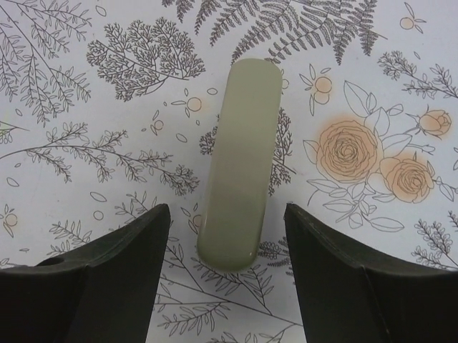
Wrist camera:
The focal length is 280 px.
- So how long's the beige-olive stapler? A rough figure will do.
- 4 inches
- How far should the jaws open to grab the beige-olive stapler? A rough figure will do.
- 1 inch
